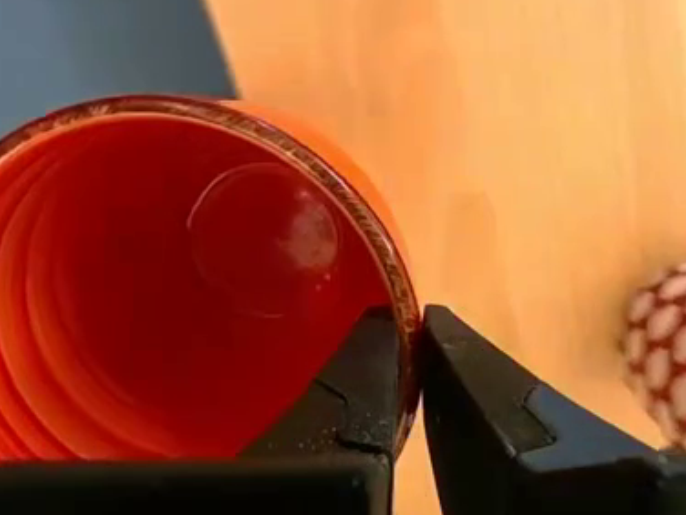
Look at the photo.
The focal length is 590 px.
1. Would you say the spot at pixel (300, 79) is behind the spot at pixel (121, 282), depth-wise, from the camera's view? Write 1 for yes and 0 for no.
1
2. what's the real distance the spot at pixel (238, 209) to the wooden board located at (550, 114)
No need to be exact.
Close to 12 cm.
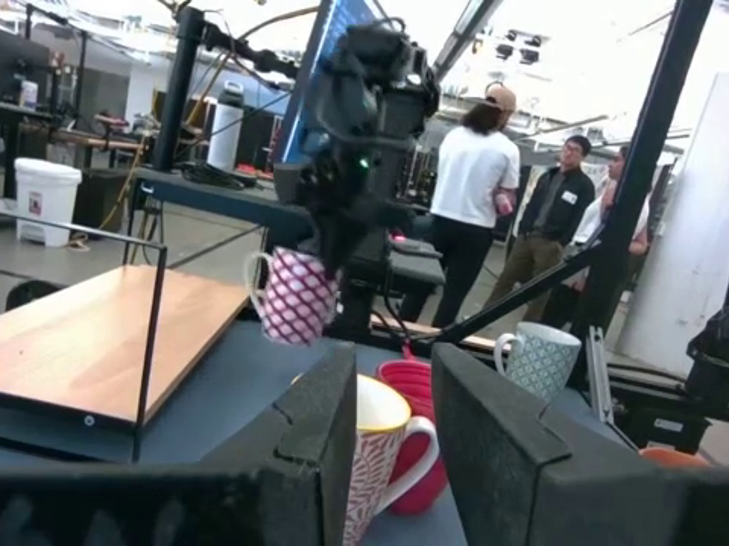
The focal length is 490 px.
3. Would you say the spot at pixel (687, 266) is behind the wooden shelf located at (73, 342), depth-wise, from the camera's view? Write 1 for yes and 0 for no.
1
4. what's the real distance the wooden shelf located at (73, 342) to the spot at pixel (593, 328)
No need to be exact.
Close to 67 cm.
